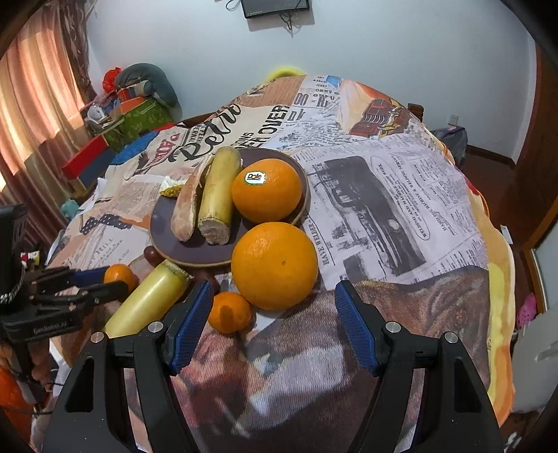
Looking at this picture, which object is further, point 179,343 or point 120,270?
point 120,270

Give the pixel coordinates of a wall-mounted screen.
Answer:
[276, 7]

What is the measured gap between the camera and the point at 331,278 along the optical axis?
0.539 feet

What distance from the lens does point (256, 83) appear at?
4.031ft

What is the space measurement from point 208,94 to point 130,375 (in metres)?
1.704

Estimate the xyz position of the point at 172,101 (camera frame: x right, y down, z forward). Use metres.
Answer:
(-0.780, -1.009, 1.332)

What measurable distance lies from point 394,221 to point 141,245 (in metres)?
0.288

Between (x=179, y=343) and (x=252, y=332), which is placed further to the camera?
(x=252, y=332)

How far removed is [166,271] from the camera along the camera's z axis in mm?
165

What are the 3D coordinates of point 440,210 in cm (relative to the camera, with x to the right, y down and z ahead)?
(20.1, -2.5, 20.1)

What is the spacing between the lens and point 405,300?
15.1 centimetres

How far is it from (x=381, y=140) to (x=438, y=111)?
4.691 ft

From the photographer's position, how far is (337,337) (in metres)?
0.134

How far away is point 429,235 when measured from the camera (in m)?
0.186

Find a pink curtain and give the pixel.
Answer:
(39, 91)

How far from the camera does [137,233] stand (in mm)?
241

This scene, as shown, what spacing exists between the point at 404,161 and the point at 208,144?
370 millimetres

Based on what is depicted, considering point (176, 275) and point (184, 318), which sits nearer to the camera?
point (184, 318)

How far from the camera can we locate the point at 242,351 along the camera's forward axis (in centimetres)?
13.7
